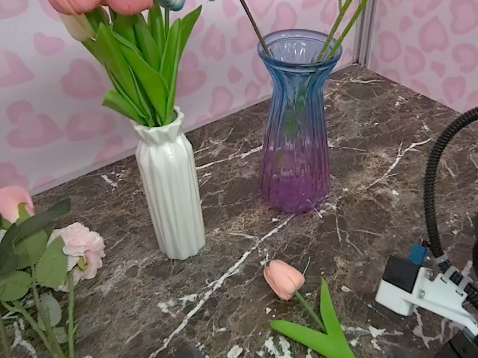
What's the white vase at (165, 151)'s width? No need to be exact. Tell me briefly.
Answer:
That'd be about 57 mm.
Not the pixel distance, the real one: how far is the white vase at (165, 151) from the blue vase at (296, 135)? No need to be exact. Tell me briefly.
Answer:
165 mm or so.
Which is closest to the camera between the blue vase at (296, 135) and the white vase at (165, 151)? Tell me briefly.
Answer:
The white vase is closest.
